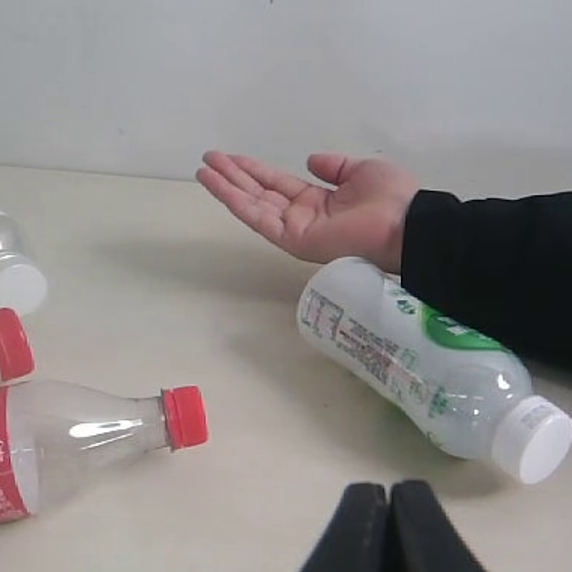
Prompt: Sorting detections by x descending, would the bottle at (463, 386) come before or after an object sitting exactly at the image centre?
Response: Before

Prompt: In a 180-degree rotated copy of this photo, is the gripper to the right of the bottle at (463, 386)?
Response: Yes

